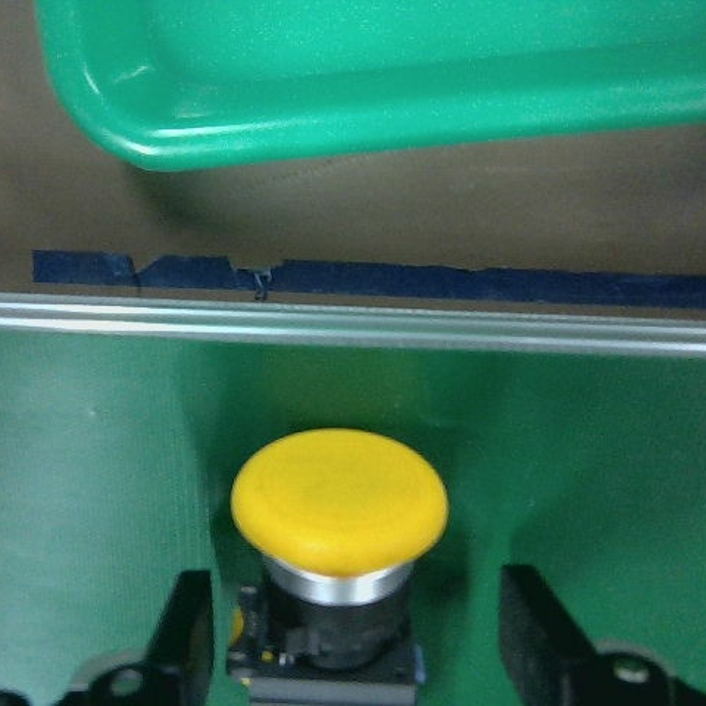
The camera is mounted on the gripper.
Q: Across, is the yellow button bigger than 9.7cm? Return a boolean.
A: false
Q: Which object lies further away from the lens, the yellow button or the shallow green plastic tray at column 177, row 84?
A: the shallow green plastic tray
